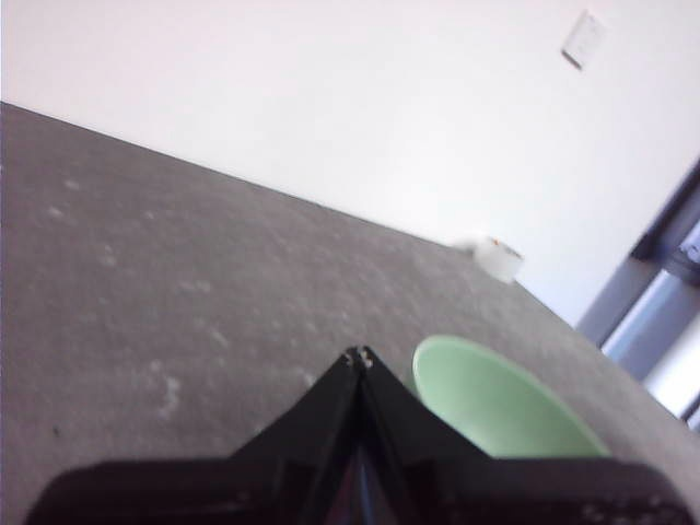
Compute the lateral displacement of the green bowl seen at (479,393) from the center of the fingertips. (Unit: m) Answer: 0.093 meters to the right
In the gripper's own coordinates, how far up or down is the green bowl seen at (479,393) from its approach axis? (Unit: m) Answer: 0.157 meters down
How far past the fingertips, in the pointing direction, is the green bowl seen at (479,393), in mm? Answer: about 210 millimeters
